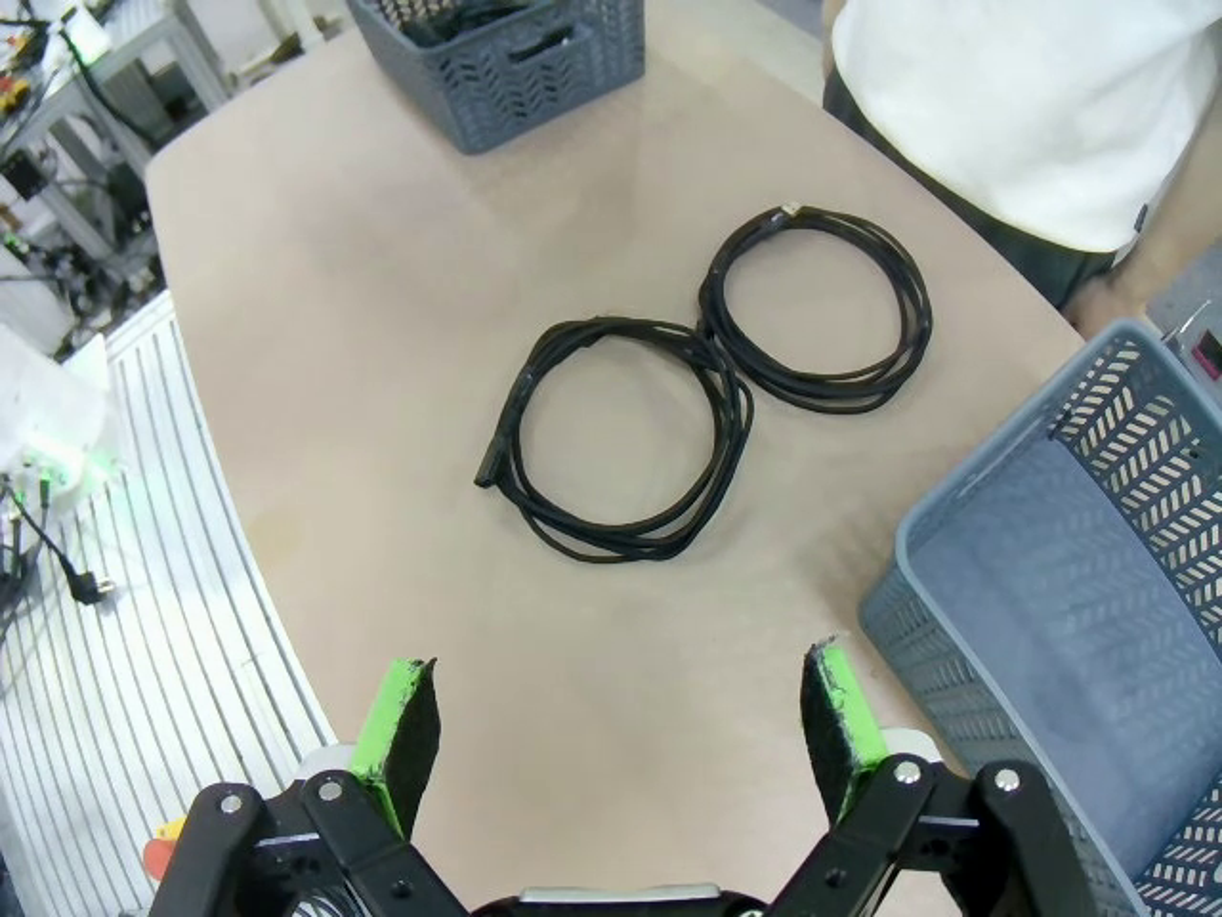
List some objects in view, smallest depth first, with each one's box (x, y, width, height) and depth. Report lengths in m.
gray plastic basket: [861, 323, 361, 594]; 0.370 m
coiled black cable: [475, 317, 279, 247]; 0.417 m
coiled black cable: [699, 204, 235, 211]; 0.429 m
gray plastic basket: [348, 0, 297, 153]; 0.509 m
black power plug: [61, 562, 55, 44]; 0.574 m

